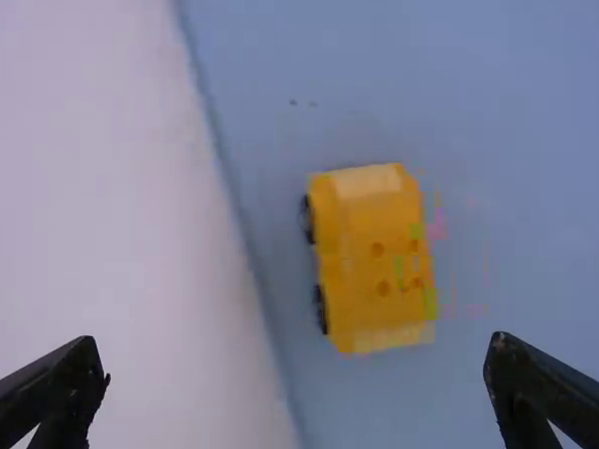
* **the yellow car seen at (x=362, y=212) L-R distance from jaws:** 3.3 cm to the right
* **depth reading for the yellow car:** 18.9 cm
